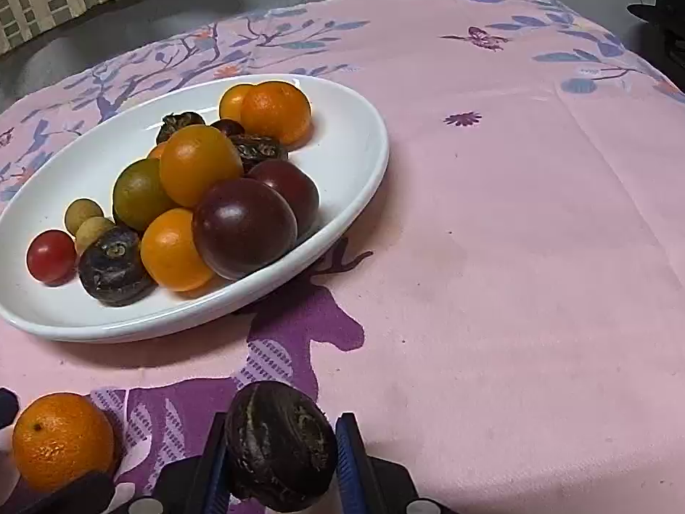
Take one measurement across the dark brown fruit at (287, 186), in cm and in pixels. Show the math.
Actual size ≈ 3.6 cm
Edge pixels: (265, 160), (315, 218)
Apparent size = sqrt((315 - 265)^2 + (218 - 160)^2) = 77 px
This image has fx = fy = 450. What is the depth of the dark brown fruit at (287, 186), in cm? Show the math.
Depth = focal length * actual size / apparent size = 450 * 3.6 / 77 = 21.0 cm
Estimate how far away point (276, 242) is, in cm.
16.6
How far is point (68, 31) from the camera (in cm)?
91.3
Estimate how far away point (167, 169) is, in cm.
18.5
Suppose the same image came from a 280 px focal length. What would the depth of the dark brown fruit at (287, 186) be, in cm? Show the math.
Depth = focal length * actual size / apparent size = 280 * 3.6 / 77 = 13.1 cm
